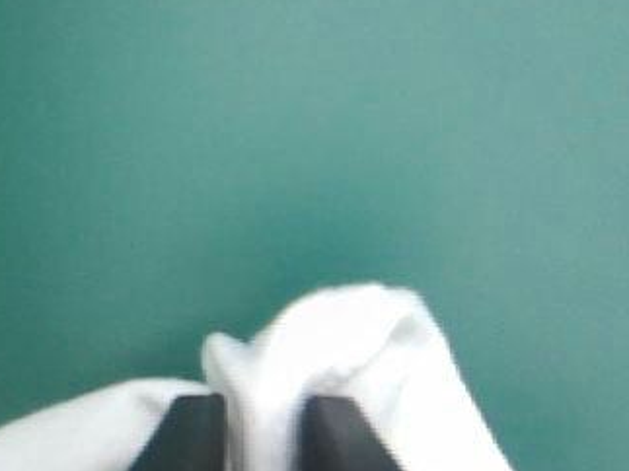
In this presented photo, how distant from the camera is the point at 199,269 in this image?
0.18 m

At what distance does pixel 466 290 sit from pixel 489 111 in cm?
3.3

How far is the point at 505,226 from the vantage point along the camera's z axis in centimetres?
17.8

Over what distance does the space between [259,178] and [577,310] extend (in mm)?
62

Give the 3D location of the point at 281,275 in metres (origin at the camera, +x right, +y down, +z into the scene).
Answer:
(-0.006, 0.007, 0.178)

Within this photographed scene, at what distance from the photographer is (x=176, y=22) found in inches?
7.01

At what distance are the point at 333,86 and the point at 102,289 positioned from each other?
58 millimetres

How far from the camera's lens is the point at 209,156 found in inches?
7.02

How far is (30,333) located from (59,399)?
1.4 centimetres

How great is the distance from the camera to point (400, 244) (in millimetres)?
178

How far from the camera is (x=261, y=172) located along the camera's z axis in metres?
0.18

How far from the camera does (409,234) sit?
0.18 m

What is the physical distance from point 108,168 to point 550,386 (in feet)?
0.30

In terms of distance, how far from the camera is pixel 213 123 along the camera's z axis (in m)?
0.18

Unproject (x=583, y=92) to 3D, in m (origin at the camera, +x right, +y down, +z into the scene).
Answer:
(0.049, -0.026, 0.178)

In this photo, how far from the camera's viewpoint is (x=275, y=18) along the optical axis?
178 mm

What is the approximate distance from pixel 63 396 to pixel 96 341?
0.01 meters

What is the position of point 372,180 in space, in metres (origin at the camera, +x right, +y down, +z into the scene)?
(0.011, -0.010, 0.178)
